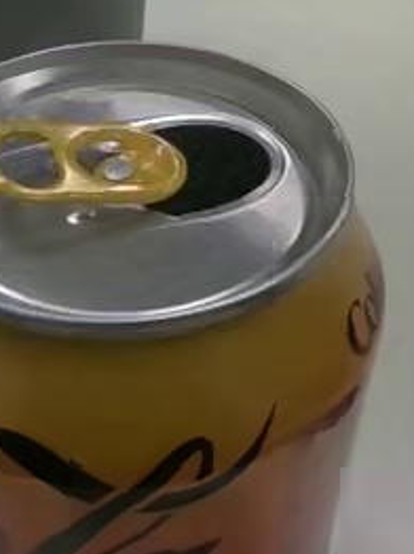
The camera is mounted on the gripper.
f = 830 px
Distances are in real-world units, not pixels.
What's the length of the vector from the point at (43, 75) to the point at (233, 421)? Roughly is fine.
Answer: About 2 inches apart.
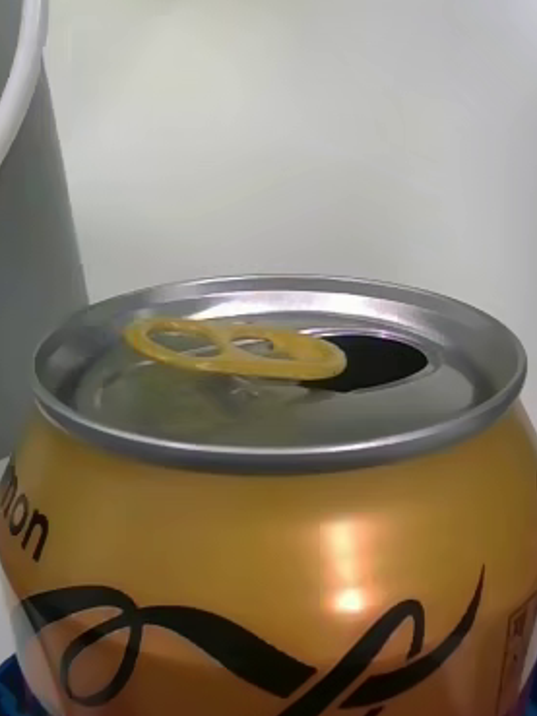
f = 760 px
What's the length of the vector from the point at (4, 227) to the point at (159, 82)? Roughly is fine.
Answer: About 11 inches apart.
